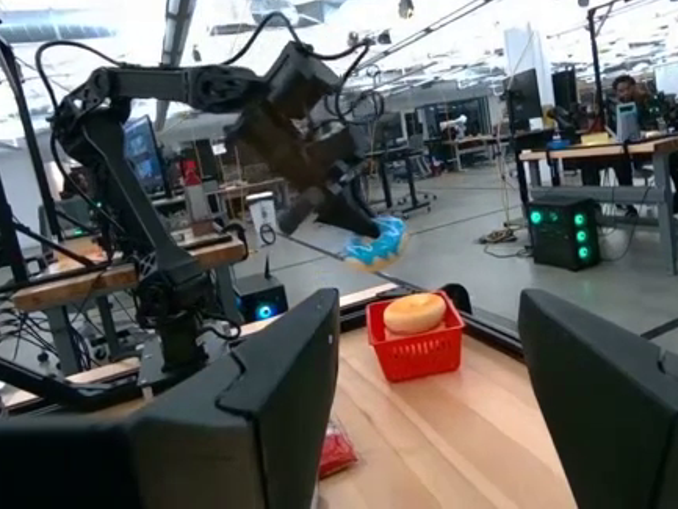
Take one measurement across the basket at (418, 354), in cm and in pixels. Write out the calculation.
Actual size ≈ 10.6 cm
Edges: (372, 344), (463, 329)
Size in pixels = √((463 − 372)² + (344 − 329)²) = 92 px
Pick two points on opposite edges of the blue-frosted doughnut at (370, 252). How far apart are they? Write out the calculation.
Actual size ≈ 8.0 cm
Edges: (351, 266), (404, 225)
Size in pixels = √((404 − 351)² + (266 − 225)²) = 67 px
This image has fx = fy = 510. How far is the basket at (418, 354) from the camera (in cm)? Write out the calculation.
Distance = focal length × actual size ÷ size in pixels = 510 × 10.6 ÷ 92 = 58.8 cm
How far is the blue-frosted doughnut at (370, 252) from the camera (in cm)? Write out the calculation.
Distance = focal length × actual size ÷ size in pixels = 510 × 8.0 ÷ 67 = 60.9 cm
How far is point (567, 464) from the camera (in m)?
0.086
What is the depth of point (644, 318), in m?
2.461
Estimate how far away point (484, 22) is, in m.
5.154
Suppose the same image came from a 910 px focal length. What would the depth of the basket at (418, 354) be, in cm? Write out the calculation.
Distance = focal length × actual size ÷ size in pixels = 910 × 10.6 ÷ 92 = 104.8 cm
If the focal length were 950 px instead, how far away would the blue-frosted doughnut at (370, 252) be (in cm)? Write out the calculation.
Distance = focal length × actual size ÷ size in pixels = 950 × 8.0 ÷ 67 = 113.4 cm
